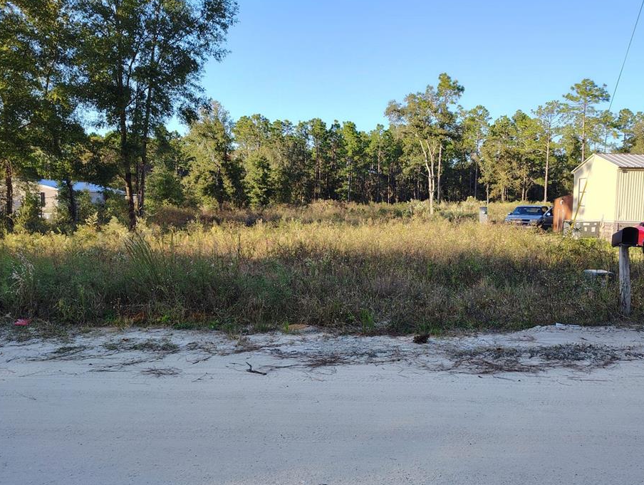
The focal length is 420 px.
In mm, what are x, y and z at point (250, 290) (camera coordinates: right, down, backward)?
(-1074, 718, -6306)

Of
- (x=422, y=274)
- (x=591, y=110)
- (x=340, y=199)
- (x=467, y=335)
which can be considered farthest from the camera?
(x=340, y=199)

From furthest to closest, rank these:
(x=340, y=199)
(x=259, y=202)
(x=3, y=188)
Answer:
(x=340, y=199), (x=259, y=202), (x=3, y=188)

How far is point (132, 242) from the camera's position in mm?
8086

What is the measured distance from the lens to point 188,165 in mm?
41684

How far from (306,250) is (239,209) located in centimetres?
2755

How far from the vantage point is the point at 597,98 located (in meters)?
52.4

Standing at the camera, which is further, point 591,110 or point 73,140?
point 591,110

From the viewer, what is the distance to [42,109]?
19197 mm

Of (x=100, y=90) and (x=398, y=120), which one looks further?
(x=398, y=120)

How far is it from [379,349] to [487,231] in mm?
8666

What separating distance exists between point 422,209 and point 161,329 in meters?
33.4

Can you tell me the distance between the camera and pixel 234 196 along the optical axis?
132 feet

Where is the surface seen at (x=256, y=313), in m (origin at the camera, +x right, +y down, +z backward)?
(-0.93, 1.00, -5.94)

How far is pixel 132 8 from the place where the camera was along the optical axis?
61.3 feet

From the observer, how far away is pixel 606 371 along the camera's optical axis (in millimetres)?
4014

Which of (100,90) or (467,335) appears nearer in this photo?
(467,335)

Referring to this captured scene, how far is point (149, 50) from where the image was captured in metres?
19.6

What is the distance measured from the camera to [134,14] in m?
18.9

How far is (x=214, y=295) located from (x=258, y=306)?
773mm

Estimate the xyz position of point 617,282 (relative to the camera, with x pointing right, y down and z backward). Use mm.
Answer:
(4579, 619, -6345)

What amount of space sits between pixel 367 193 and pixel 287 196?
26.8 m

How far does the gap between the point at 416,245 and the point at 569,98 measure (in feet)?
186
